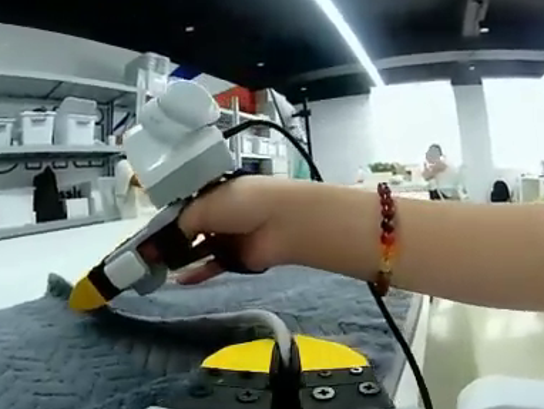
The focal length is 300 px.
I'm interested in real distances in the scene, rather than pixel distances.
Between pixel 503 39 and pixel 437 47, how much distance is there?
3.773ft

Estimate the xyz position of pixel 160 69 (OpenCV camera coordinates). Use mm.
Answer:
(-1132, -1357, 2675)

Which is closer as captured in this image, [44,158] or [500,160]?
[44,158]

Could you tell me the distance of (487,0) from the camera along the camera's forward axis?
7.248 ft

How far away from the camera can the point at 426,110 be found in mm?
4714

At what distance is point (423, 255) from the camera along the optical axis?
154 millimetres

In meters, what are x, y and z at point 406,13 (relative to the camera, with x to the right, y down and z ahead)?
(1.665, -2.391, 2.945)

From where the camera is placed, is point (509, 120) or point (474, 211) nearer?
point (474, 211)

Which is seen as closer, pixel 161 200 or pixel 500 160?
pixel 161 200

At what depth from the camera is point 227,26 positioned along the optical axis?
9.864ft

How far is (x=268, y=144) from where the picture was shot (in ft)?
14.617

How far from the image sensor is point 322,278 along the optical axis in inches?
12.93

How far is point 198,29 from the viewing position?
2.952 metres

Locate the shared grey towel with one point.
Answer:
(4, 376)

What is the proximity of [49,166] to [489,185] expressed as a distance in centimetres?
627.4

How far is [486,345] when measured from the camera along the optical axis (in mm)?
1309

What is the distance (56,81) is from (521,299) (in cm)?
267.3

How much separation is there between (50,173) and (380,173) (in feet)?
11.409
